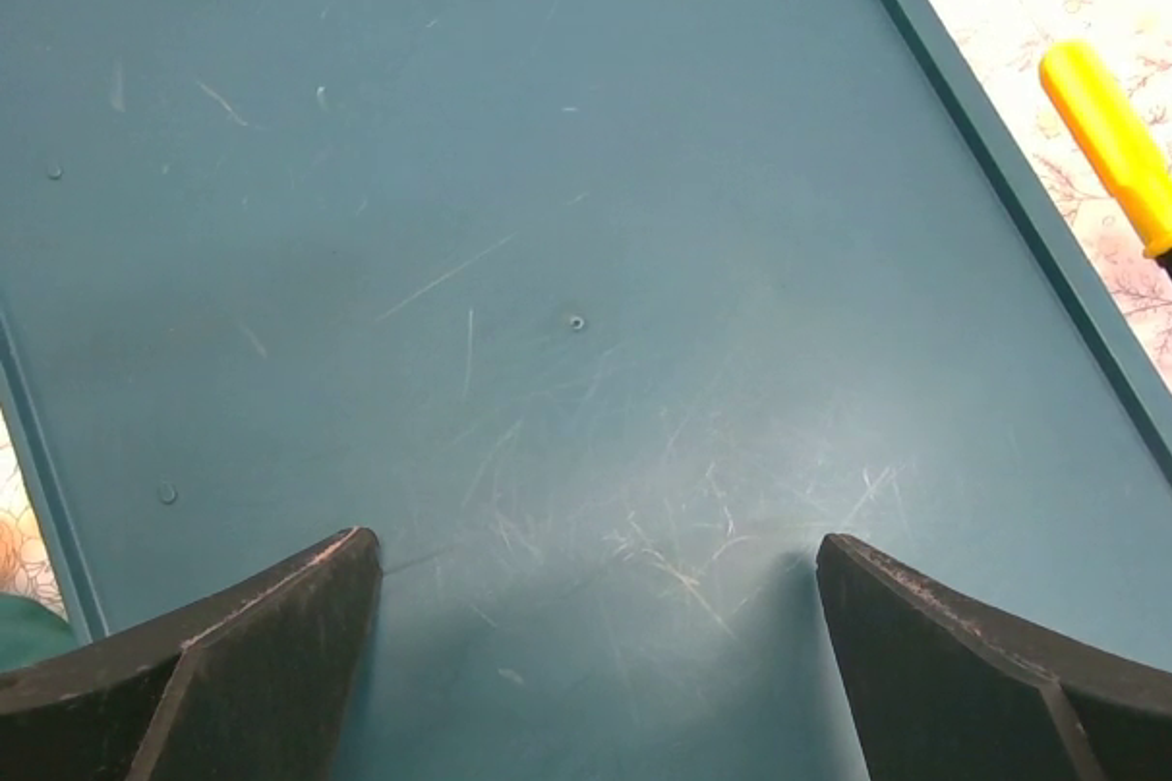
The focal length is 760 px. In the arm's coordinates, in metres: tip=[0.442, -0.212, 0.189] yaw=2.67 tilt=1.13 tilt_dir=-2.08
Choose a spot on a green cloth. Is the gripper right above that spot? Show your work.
Green cloth: at (35, 635)
Where the gripper would land: (594, 555)
Gap right in the image ≈ -0.168 m
Gap up in the image ≈ -0.015 m
Image right, in the arm's axes = (cos(yaw), sin(yaw)) = (cos(2.67), sin(2.67)) = (-0.891, 0.454)
Image up, in the arm's axes = (-sin(yaw), cos(yaw)) = (-0.454, -0.891)
Move = gap right × image right + gap up × image up = -0.168 × (-0.891, 0.454) + (-0.015) × (-0.454, -0.891) = (0.156, -0.063) m
Target = tip + move = (0.442, -0.212) + (0.156, -0.063) = (0.598, -0.275) m
Length of the move = √(0.156² + (-0.063)²) = 0.168 m
Lined up (within 0.02 m)? 0.168 ≥ 0.02, so no
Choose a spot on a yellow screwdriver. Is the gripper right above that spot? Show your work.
Yellow screwdriver: at (1111, 134)
Where the gripper would land: (594, 555)
Gap right in the image ≈ 0.174 m
Gap up in the image ≈ 0.147 m
Image right, in the arm's axes = (cos(yaw), sin(yaw)) = (cos(2.67), sin(2.67)) = (-0.891, 0.454)
Image up, in the arm's axes = (-sin(yaw), cos(yaw)) = (-0.454, -0.891)
Move = gap right × image right + gap up × image up = 0.174 × (-0.891, 0.454) + 0.147 × (-0.454, -0.891) = (-0.222, -0.052) m
Target = tip + move = (0.442, -0.212) + (-0.222, -0.052) = (0.220, -0.264) m
Length of the move = √((-0.222)² + (-0.052)²) = 0.228 m
Lined up (within 0.02 m)? 0.228 ≥ 0.02, so no
